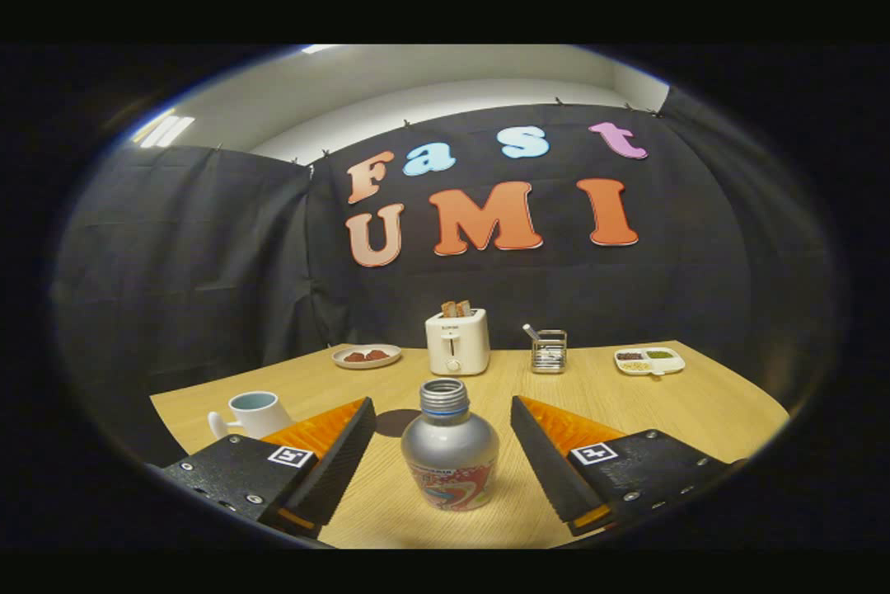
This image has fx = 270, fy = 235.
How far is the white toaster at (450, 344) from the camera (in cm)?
60.3
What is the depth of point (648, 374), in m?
0.41
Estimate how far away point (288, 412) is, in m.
0.39
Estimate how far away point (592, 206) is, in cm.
72.2
